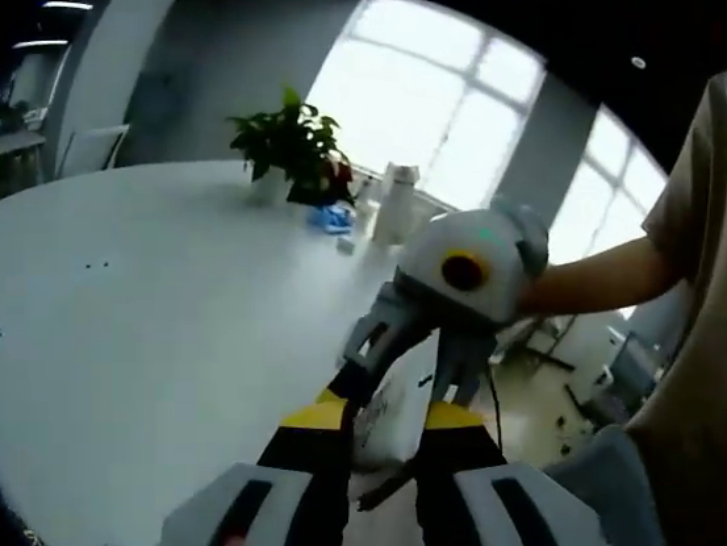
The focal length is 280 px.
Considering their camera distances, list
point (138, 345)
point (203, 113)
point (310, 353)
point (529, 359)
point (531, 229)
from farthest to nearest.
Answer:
point (529, 359), point (203, 113), point (310, 353), point (138, 345), point (531, 229)

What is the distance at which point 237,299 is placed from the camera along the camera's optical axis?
0.38m

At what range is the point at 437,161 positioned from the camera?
6.760 feet

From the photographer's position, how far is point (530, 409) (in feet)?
5.24

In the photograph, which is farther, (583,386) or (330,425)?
(583,386)

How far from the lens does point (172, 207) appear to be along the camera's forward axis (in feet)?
1.81

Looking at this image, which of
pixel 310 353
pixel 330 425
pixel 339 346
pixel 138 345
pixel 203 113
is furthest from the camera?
pixel 203 113

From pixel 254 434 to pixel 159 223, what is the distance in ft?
1.60

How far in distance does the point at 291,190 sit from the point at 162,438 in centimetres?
90.6

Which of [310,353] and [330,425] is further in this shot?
[310,353]

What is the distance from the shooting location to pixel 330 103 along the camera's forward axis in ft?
6.43

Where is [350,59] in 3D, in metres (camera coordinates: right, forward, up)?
(-0.123, 1.797, 1.753)

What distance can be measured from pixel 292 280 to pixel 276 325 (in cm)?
13.8

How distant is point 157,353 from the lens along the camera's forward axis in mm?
230

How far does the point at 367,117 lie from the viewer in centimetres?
198.7

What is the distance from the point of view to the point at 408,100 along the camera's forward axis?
1895mm

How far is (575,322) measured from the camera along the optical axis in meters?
2.17

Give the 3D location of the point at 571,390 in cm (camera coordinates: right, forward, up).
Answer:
(209.5, 204.7, -116.7)

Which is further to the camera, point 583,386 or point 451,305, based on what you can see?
point 583,386

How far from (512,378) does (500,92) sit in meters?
2.35

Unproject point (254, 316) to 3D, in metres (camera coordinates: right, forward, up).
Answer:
(-0.150, 0.359, -0.058)

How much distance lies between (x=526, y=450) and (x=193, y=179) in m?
2.15

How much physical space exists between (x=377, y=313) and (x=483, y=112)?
2.33m
